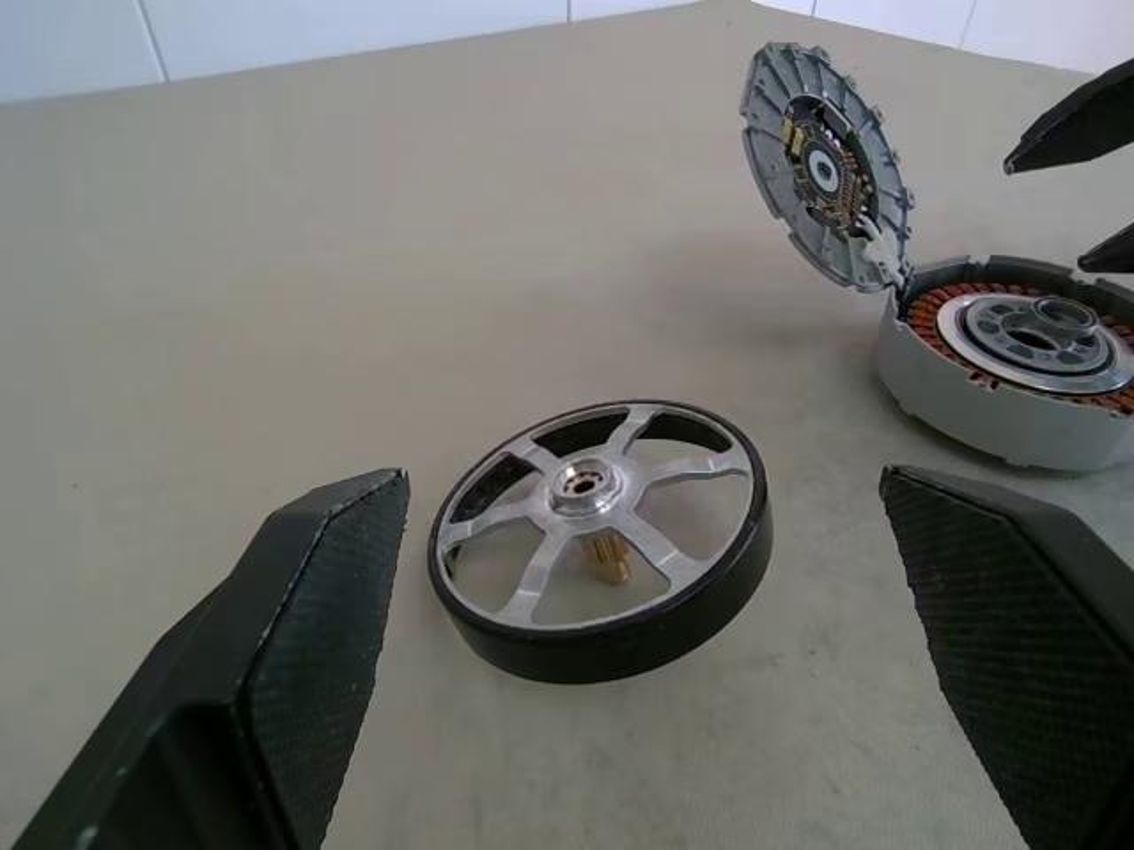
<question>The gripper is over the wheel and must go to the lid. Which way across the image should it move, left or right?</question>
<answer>Right</answer>
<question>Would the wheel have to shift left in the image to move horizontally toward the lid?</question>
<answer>No</answer>
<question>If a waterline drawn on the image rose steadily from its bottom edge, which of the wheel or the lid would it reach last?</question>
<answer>The lid</answer>
